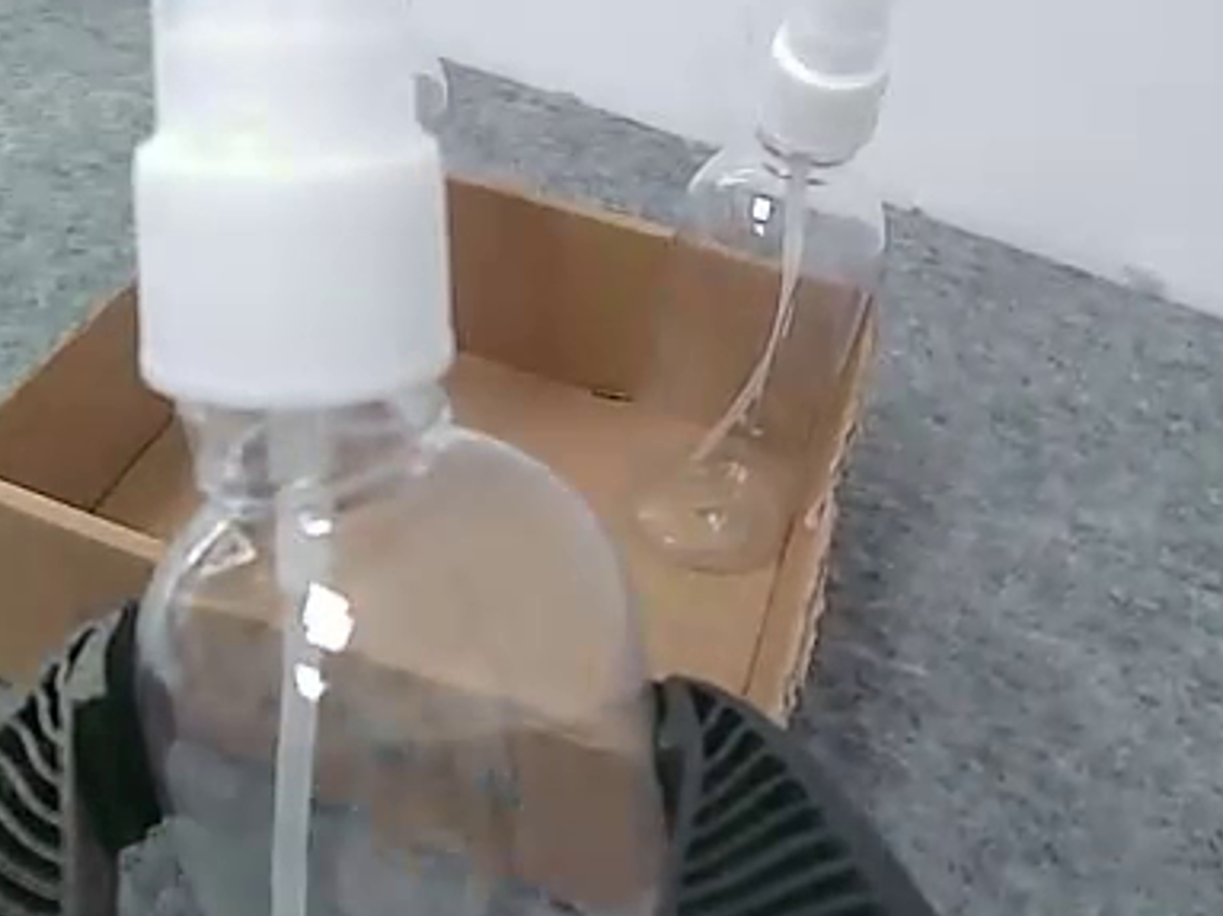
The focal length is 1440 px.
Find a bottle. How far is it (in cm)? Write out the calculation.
Location: (774, 276)
Endpoints: (680, 219), (880, 274)
Size in pixels = √((880 − 680)² + (274 − 219)²) = 207 px
Physical size ≈ 4.2 cm
Distance = focal length × physical size ÷ size in pixels = 1440 × 4.2 ÷ 207 = 29.2 cm
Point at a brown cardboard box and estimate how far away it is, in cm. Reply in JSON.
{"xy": [106, 435], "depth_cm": 32.2}
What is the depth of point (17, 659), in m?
0.283
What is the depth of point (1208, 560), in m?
0.357
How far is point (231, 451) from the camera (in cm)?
11.1
